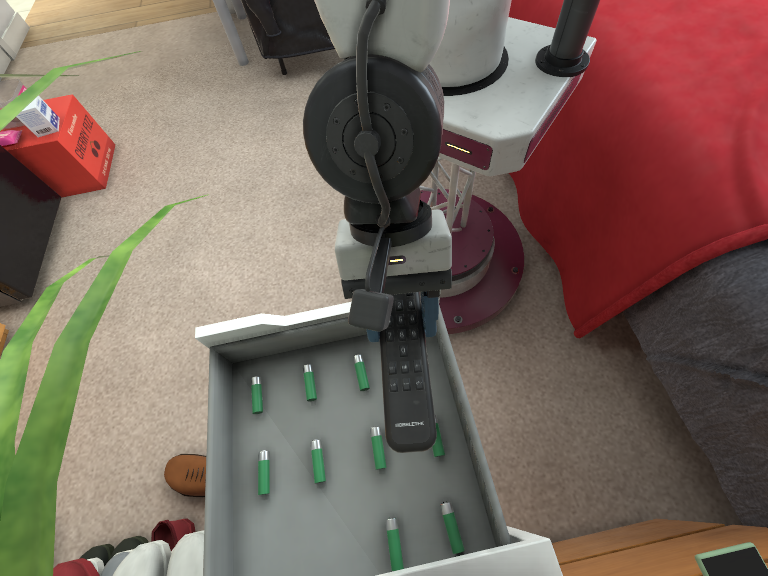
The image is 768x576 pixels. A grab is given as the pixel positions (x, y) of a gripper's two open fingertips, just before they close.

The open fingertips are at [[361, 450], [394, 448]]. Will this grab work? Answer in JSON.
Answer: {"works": true}

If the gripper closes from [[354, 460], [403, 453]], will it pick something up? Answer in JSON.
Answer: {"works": true}

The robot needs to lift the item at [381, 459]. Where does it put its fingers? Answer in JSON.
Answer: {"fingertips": [[361, 449], [394, 448]]}

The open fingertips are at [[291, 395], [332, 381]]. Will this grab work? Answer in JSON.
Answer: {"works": true}

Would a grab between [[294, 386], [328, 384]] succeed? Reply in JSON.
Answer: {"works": true}

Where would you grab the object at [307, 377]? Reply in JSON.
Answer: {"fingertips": [[298, 386], [323, 380]]}

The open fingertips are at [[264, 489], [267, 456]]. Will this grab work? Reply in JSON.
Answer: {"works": false, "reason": "too_narrow"}

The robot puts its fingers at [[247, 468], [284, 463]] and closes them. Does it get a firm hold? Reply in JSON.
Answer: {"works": true}

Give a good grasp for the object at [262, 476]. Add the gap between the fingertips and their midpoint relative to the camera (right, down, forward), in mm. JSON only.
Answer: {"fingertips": [[252, 475], [279, 470]], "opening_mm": 34, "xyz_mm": [-149, 234, 484]}

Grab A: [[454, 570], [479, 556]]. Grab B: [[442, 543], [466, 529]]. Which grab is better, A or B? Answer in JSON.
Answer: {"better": "B", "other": "misses"}

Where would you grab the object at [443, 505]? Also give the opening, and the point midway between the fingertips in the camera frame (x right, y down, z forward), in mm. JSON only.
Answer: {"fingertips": [[436, 529], [466, 521]], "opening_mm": 37, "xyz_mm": [78, 274, 441]}

